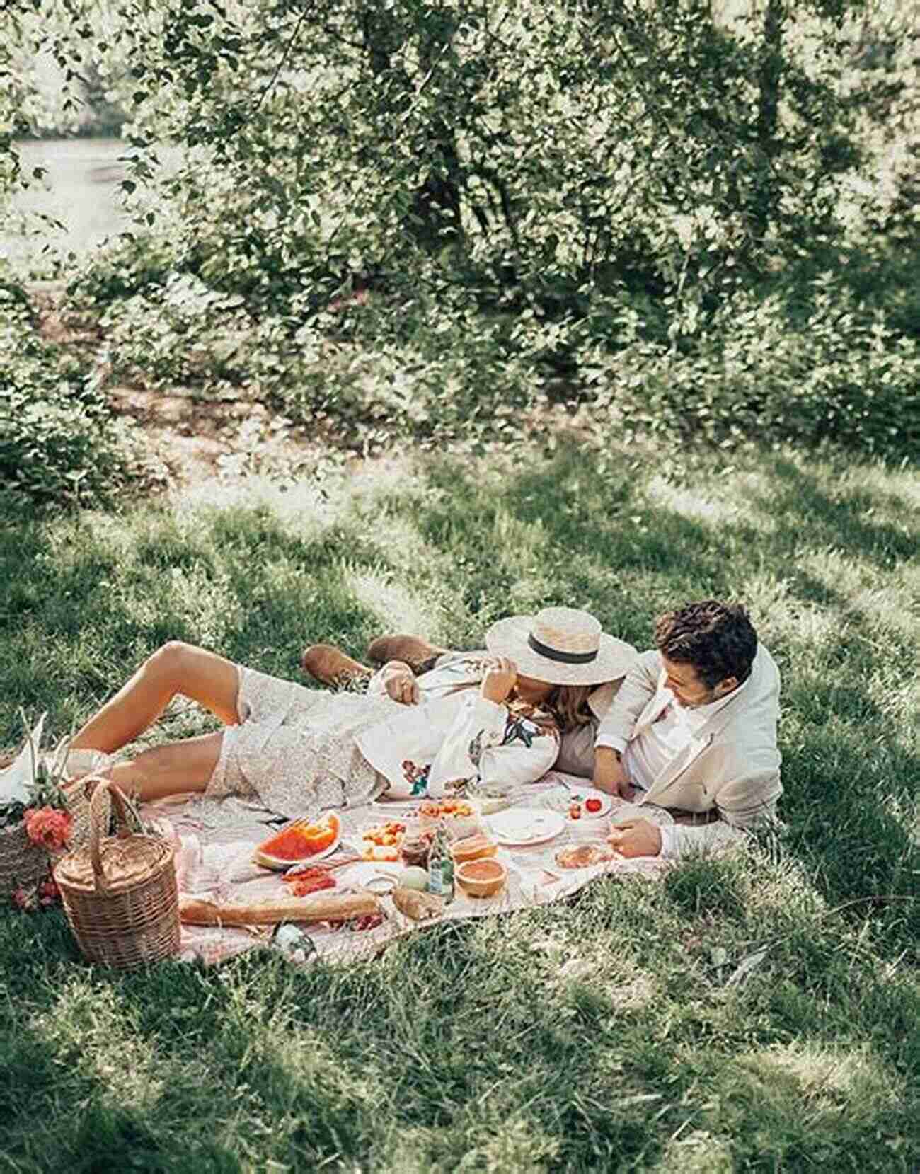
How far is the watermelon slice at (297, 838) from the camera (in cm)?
405.9
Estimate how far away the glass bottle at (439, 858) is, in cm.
385.7
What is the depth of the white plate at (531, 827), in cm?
421.9
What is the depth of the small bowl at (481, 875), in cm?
388.9
